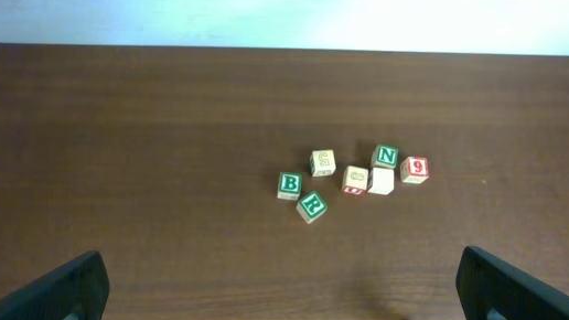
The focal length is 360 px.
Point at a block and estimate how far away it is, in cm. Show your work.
Pixel: (290, 179)
Endpoints: (288, 198), (291, 172)
Size in pixels = √((291 − 288)² + (198 − 172)²) = 26 px
Actual size ≈ 3.7 cm
Depth = focal length × actual size / size in pixels = 360 × 3.7 / 26 = 51.2 cm
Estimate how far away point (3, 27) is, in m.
0.555
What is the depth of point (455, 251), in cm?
50.9
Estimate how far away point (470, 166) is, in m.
0.569
